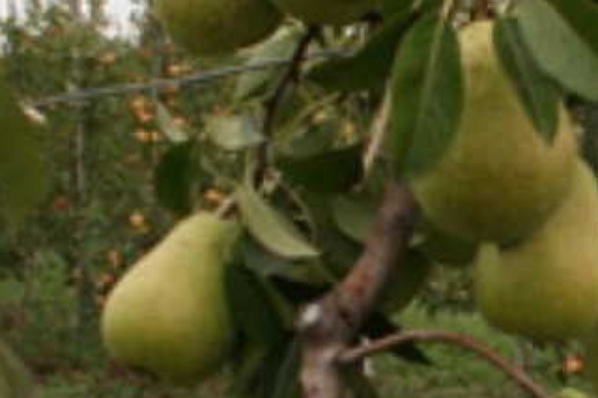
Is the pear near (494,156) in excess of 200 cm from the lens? no
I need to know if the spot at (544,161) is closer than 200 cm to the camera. yes
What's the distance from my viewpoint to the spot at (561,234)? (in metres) Maybe 1.195 m.
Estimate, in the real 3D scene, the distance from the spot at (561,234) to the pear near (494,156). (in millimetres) Roughly 74 mm.
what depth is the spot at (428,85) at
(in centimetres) The depth is 110.1 cm.
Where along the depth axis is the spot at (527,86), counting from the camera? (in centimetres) The camera is 111.7 cm from the spot at (527,86).
